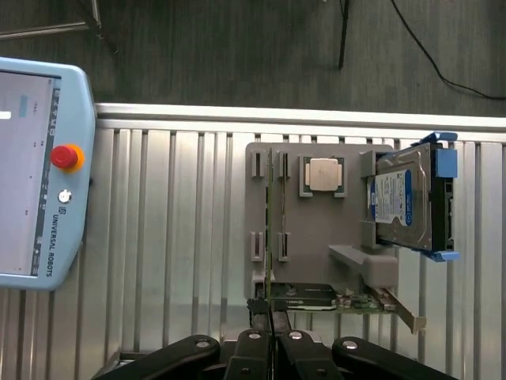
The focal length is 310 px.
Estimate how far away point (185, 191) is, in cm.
43.5
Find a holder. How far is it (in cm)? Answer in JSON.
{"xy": [315, 230], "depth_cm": 42.8}
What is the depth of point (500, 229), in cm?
44.2
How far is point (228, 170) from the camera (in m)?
0.438
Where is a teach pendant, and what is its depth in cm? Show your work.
Location: (39, 173)
Opposite edges: (48, 62), (48, 290)
Apparent size = 290 - 62 = 228 px
Real size ≈ 29.6 cm
Distance from the camera = focal length * real size / apparent size = 310 * 29.6 / 228 = 40.2 cm
